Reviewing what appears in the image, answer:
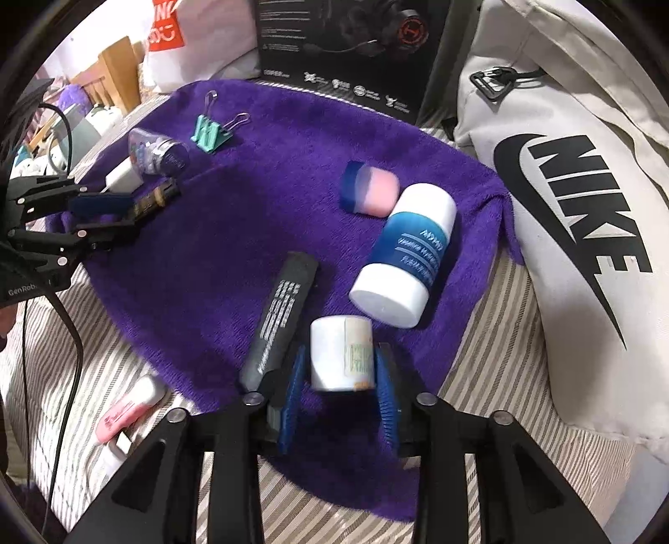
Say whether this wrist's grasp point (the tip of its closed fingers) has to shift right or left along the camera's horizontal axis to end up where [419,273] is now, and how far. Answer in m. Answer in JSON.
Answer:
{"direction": "right", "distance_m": 0.034}

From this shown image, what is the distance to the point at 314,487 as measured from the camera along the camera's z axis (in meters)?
0.095

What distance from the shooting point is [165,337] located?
121mm

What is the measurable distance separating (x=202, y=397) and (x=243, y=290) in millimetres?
64

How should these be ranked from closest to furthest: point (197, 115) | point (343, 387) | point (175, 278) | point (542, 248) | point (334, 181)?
point (343, 387), point (542, 248), point (175, 278), point (334, 181), point (197, 115)

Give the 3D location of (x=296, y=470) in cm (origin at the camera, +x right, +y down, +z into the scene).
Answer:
(-2.1, 8.8, 9.8)

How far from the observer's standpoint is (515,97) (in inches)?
4.34

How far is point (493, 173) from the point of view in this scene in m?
0.140

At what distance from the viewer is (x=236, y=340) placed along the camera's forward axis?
129mm

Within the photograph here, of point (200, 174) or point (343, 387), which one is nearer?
point (343, 387)

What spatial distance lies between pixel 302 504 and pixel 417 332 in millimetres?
114

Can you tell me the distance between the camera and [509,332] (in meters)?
0.141

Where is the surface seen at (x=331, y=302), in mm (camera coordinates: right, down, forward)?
(-5, 10, 138)

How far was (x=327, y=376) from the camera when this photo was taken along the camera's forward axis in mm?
98

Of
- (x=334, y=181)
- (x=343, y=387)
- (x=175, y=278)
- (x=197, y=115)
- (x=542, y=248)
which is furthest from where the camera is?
(x=197, y=115)

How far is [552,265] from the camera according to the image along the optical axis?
4.42 inches

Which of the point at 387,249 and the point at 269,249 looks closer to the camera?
the point at 387,249

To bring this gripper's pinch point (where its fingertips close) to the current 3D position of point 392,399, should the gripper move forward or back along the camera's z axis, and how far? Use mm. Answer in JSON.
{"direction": "back", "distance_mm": 52}

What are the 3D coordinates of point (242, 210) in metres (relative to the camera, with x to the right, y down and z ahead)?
(-0.066, -0.050, 0.160)

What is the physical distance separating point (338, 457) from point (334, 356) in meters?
0.056

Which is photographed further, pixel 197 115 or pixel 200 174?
pixel 197 115

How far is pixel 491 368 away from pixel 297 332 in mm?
118

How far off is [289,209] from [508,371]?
177 millimetres

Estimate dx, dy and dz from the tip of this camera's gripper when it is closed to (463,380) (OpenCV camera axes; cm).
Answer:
(7.1, 1.9, 0.1)

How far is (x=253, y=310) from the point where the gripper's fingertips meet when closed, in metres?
0.054

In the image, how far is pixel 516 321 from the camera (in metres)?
0.145

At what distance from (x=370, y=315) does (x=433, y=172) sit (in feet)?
0.364
